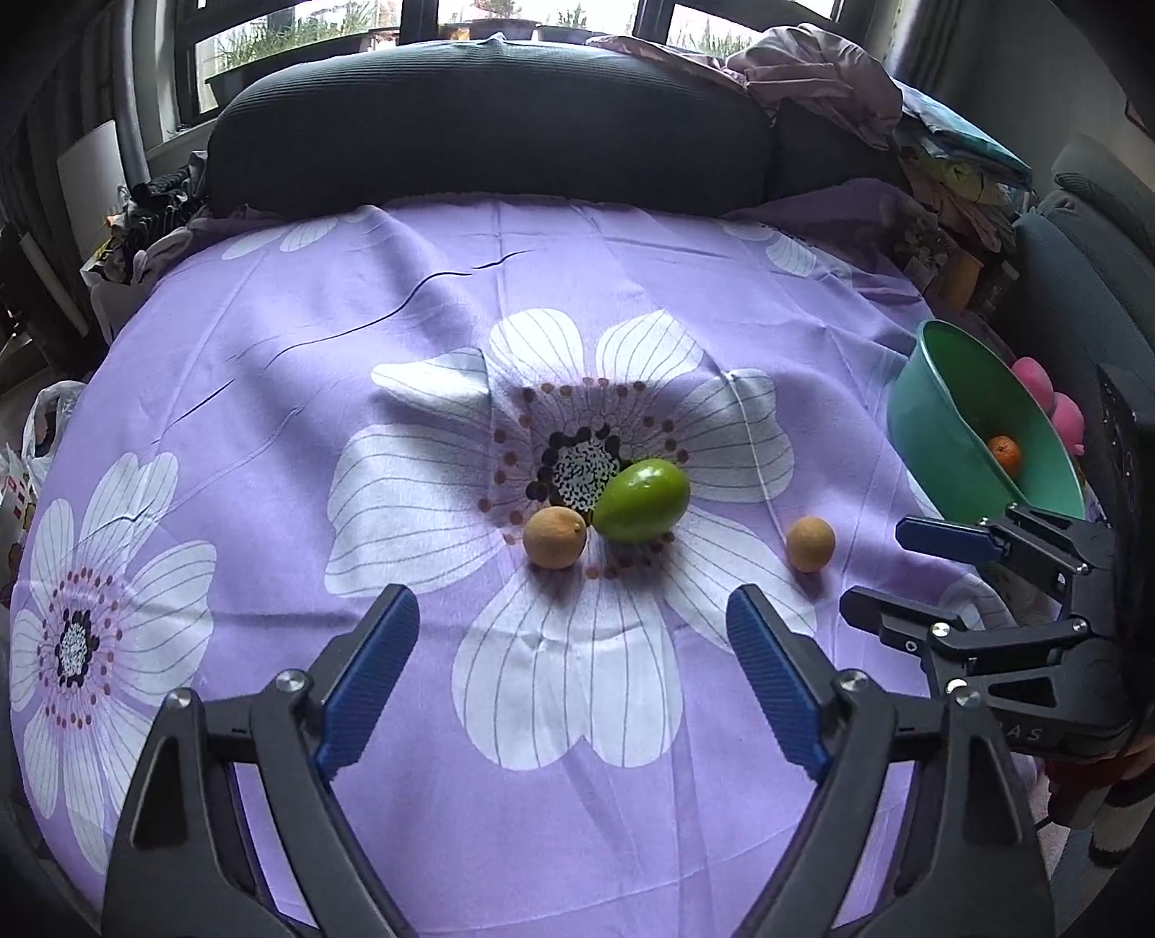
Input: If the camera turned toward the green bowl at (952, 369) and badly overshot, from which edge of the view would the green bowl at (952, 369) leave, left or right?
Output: Left
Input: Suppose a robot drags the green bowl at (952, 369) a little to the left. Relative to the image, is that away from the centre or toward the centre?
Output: Toward the centre
